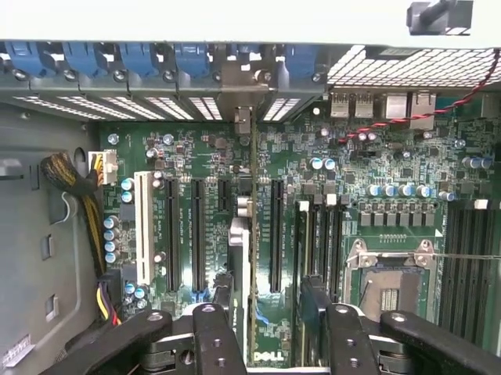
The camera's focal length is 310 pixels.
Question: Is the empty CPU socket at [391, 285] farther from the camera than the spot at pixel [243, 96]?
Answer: yes

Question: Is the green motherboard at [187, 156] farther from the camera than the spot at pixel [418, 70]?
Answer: yes

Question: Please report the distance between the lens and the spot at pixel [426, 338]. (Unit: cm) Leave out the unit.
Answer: 8.6

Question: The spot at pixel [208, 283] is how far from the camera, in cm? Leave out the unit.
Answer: 24.9

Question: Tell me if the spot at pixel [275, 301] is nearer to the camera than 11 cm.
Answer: no

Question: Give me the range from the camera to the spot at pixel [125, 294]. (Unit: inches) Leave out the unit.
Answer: 9.6

